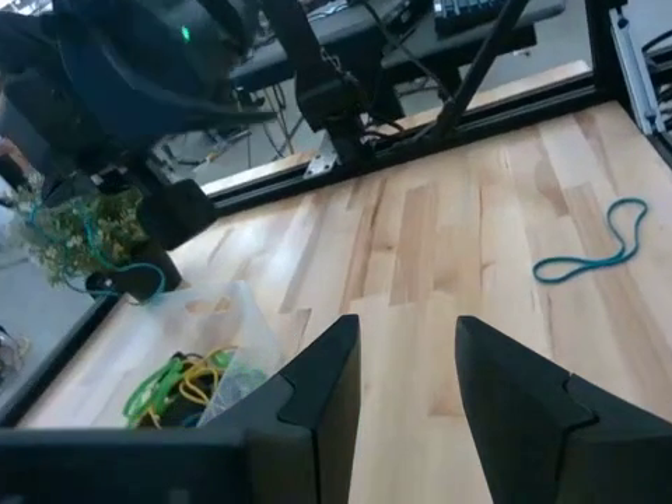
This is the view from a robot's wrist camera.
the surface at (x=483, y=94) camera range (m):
0.682
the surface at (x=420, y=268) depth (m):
0.451
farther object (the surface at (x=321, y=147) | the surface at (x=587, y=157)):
surface at (x=321, y=147)
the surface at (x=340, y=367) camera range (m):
0.077
